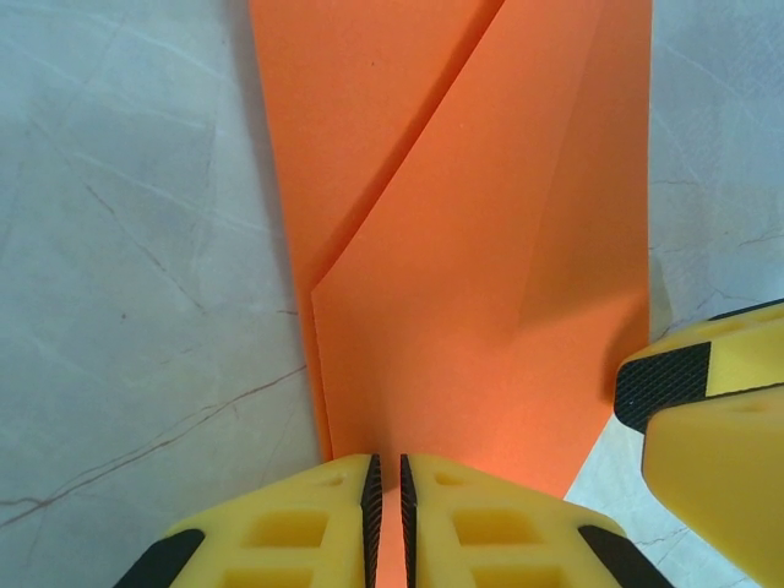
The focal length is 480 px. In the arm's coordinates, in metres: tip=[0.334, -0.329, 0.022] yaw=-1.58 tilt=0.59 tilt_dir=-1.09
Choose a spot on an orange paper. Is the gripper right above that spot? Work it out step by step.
Orange paper: pixel (461, 140)
Spot straight below the gripper: (382, 471)
Gap right in the picture ≈ 0.016 m
Gap up in the picture ≈ 0.063 m
Picture right, in the arm's axes = (cos(yaw), sin(yaw)) = (cos(-1.58), sin(-1.58)) = (-0.009, -1.000)
Picture up, in the arm's axes = (-sin(yaw), cos(yaw)) = (1.000, -0.009)
Move = gap right · picture right + gap up · picture up = 0.016 · (-0.009, -1.000) + 0.063 · (1.000, -0.009) = (0.063, -0.017) m
Goal = tip + move = (0.334, -0.329) + (0.063, -0.017) = (0.397, -0.346) m
Distance to move = √(0.063² + (-0.017)²) = 0.065 m
Lined up (within 0.02 m)? 0.065 ≥ 0.02, so no
